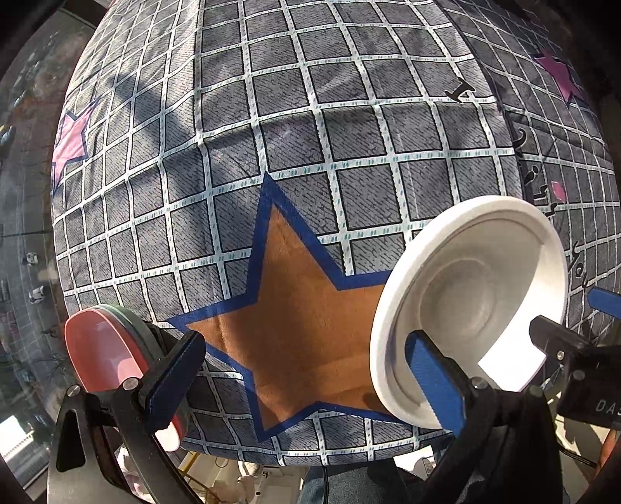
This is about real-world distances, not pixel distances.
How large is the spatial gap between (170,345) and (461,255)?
217mm

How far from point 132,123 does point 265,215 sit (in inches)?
6.28

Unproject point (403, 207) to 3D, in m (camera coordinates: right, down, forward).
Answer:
(0.057, -0.033, 0.130)

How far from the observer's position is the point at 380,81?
0.119 metres

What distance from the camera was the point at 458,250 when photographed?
0.382ft

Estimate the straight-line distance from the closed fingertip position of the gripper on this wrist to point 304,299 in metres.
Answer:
0.017

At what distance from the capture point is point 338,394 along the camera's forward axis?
149mm

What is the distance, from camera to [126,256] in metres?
0.156

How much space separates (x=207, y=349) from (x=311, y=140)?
158 mm

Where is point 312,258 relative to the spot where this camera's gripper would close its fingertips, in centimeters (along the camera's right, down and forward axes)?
(0.4, -3.8, 0.9)

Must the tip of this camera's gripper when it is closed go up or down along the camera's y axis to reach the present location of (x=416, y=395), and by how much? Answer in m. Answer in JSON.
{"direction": "down", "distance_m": 0.042}

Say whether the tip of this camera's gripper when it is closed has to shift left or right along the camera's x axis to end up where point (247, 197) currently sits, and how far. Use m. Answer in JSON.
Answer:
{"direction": "left", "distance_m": 0.035}

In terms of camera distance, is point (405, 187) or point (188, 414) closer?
point (405, 187)

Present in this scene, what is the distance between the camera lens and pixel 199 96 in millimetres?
130

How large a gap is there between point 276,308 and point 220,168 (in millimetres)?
96

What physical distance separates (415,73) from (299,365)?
0.220 m

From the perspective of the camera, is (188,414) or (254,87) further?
(188,414)

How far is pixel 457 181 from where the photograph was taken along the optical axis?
12.3cm

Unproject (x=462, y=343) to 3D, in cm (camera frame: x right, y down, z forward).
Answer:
(10.7, 5.5, 13.0)

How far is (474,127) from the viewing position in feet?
0.374

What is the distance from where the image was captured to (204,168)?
0.139m

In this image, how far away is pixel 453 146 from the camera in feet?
0.392

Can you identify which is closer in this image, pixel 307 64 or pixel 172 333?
pixel 307 64

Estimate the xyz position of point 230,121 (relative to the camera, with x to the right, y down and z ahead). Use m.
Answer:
(-0.050, -0.094, 0.133)

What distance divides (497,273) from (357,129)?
0.413 ft
